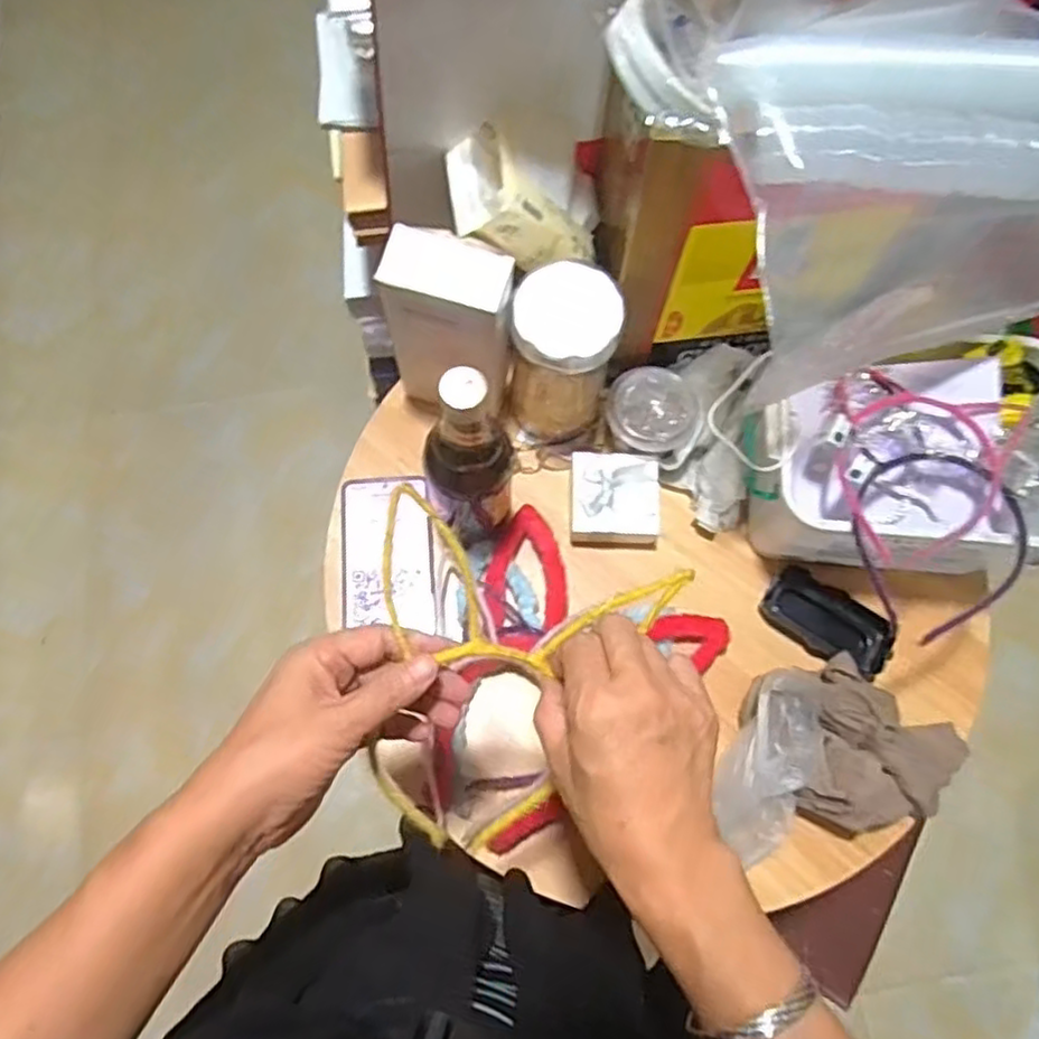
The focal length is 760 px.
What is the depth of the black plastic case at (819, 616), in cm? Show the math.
Edges: (768, 585), (886, 663)
True size ≈ 12.1 cm
Size in pixels = √((886 - 768)² + (663 - 585)²) = 141 px
Distance from the camera = focal length × true size / size in pixels = 760 × 12.1 / 141 = 65.2 cm
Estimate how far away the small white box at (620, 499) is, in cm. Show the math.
Edges: (614, 452), (614, 546)
True size ≈ 8.2 cm
Size in pixels = 546 - 452 = 94 px
Distance from the camera = focal length × true size / size in pixels = 760 × 8.2 / 94 = 66.3 cm
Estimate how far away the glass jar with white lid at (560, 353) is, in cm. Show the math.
Edges: (566, 260), (566, 442)
True size ≈ 15.3 cm
Size in pixels = 442 - 260 = 182 px
Distance from the camera = focal length × true size / size in pixels = 760 × 15.3 / 182 = 63.9 cm
